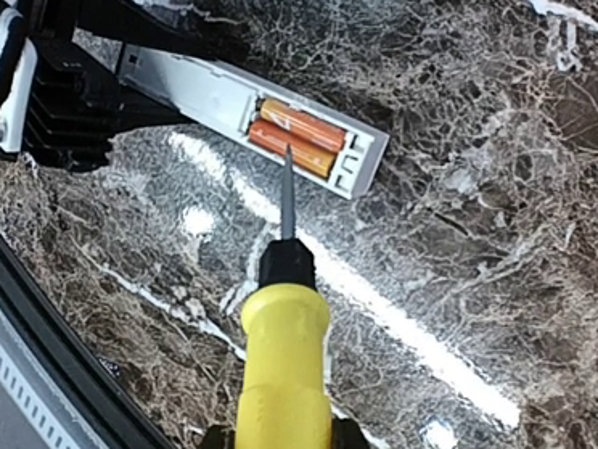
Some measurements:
What is the true 3D distance from the spot at <454, 282> to the spot at <529, 219>?
about 4.4cm

How far from the camera would you say the spot at <40, 32> is?
about 20.8cm

Any idea how far the spot at <40, 32> is from the spot at <431, 292>?
about 20.8cm

